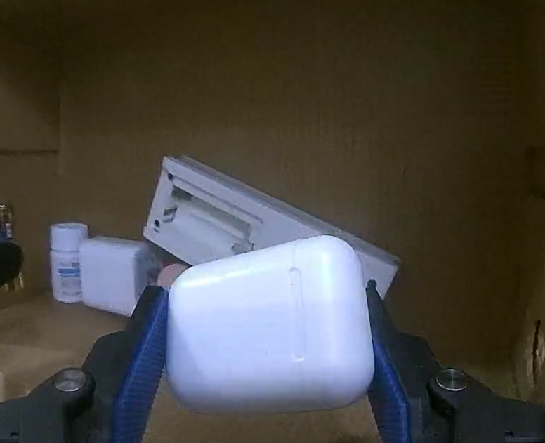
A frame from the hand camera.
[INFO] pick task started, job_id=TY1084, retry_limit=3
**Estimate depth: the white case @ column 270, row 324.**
approx. 0.100 m

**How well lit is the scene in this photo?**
It is rather dim, with the back and corners quite dark.

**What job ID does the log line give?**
The job ID is TY1084.

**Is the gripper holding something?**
Yes, it is.

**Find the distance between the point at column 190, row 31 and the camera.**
approx. 0.207 m

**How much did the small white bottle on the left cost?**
I can't tell its price from the photo.

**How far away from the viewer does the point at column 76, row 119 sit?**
approx. 0.250 m

